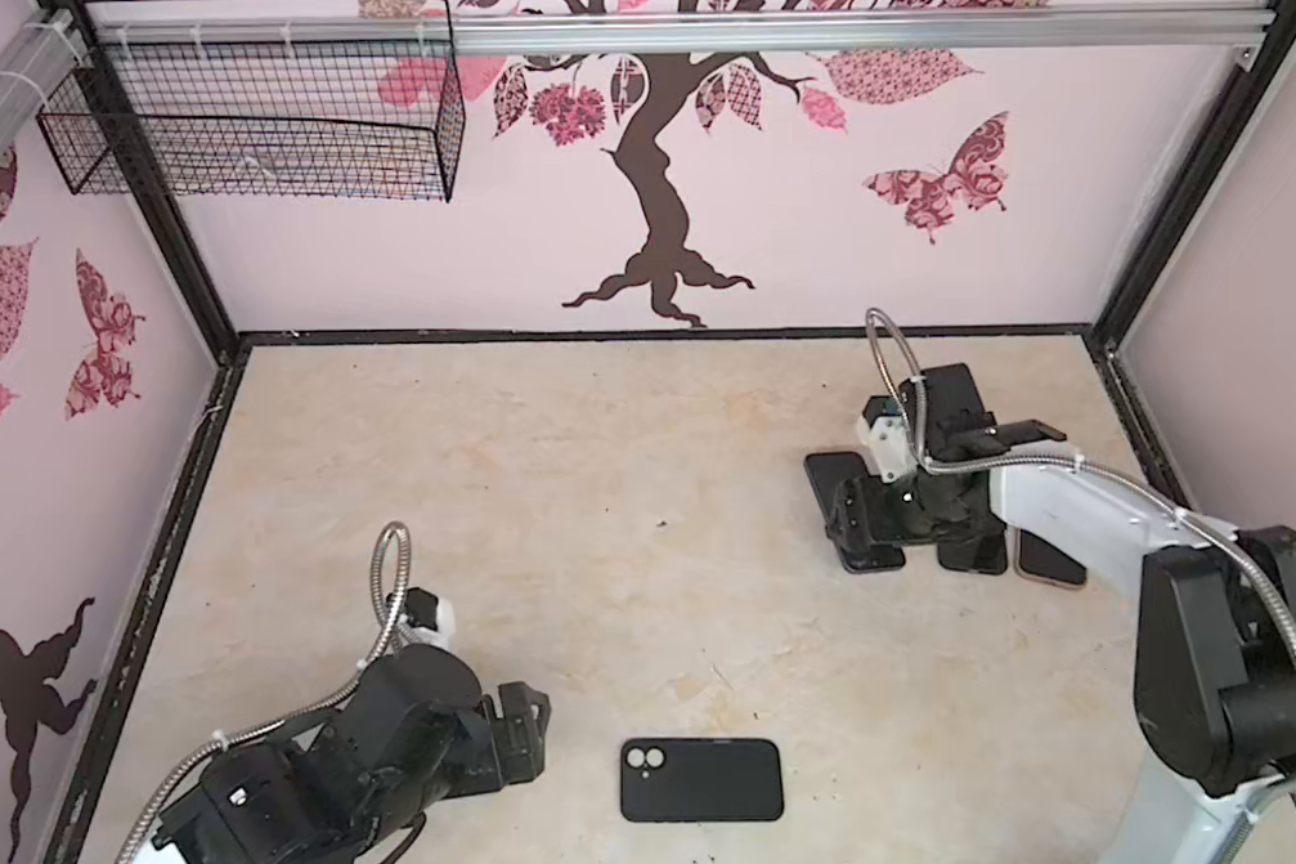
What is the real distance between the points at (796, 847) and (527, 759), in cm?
31.8
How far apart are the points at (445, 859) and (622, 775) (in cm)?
17.1
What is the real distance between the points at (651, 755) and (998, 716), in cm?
34.0
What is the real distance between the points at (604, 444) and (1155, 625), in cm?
69.0
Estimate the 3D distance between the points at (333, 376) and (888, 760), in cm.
79.6
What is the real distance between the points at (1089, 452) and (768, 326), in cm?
42.6
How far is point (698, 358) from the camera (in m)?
1.225
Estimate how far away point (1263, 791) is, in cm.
54.0
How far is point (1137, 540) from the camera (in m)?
0.557
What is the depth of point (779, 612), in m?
0.981
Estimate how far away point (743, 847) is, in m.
0.830
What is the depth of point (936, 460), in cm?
74.4
